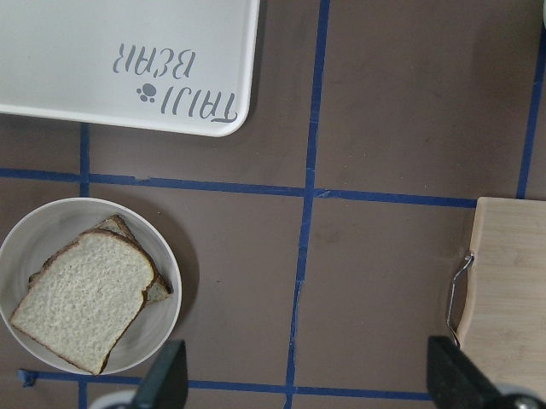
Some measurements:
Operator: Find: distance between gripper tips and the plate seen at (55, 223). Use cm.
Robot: It's 37.1 cm.
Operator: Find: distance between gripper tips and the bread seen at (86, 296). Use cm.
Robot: It's 32.3 cm.
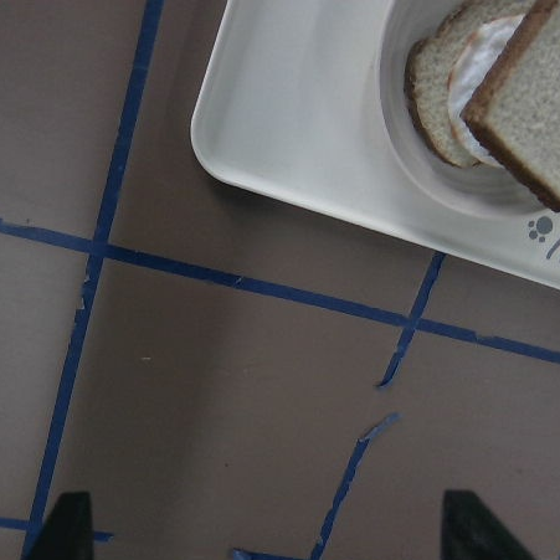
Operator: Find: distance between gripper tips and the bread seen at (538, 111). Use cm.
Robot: It's 31.3 cm.
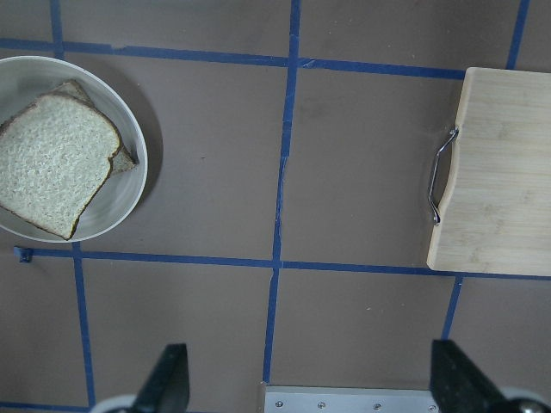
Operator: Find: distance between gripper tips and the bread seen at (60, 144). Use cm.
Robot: It's 35.9 cm.
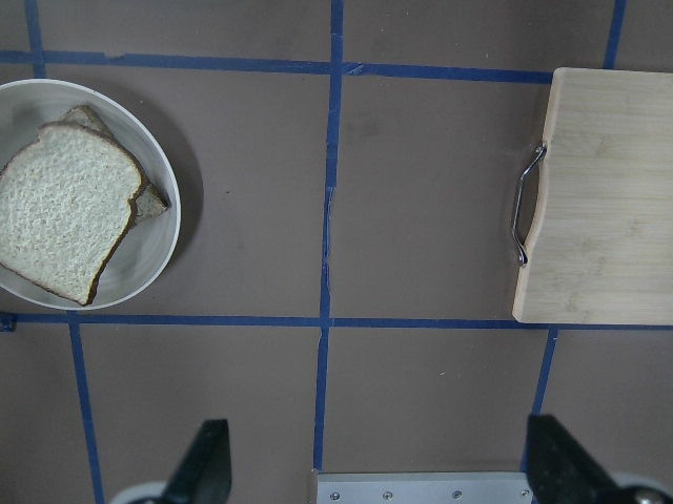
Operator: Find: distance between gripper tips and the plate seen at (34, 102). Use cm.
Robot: It's 40.0 cm.
